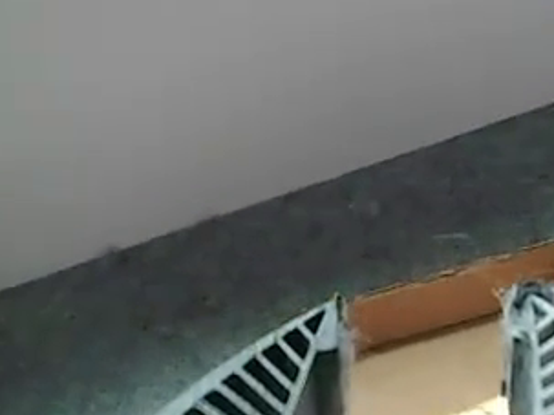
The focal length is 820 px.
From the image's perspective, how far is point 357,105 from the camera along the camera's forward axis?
1.642 feet

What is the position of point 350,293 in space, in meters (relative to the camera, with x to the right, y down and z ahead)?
(0.042, 0.049, 0.472)

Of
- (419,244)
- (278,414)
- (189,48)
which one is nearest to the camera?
(278,414)

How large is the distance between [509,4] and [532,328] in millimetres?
400

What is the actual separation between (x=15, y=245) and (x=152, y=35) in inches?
6.40

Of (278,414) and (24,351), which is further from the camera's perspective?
(24,351)

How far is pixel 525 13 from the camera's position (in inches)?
19.04

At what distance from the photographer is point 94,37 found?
0.426 meters

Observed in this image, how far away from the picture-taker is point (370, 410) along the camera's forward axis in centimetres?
41.7

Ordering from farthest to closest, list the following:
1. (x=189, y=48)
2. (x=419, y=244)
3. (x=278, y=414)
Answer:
1. (x=419, y=244)
2. (x=189, y=48)
3. (x=278, y=414)

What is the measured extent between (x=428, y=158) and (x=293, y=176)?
0.089 m

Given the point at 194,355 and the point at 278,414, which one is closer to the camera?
the point at 278,414

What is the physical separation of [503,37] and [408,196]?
0.114 metres

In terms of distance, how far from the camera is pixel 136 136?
47.6 cm

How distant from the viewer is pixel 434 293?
423 millimetres

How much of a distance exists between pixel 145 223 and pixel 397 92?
177 millimetres

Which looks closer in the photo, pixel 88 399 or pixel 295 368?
pixel 295 368

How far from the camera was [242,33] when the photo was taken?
0.446 metres

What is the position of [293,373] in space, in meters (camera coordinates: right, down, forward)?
(0.002, 0.023, 0.117)

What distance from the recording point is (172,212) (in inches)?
20.65

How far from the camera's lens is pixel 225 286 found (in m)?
0.494

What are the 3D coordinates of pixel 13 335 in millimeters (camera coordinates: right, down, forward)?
(-153, 75, 504)

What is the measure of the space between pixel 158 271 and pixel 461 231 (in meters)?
0.186
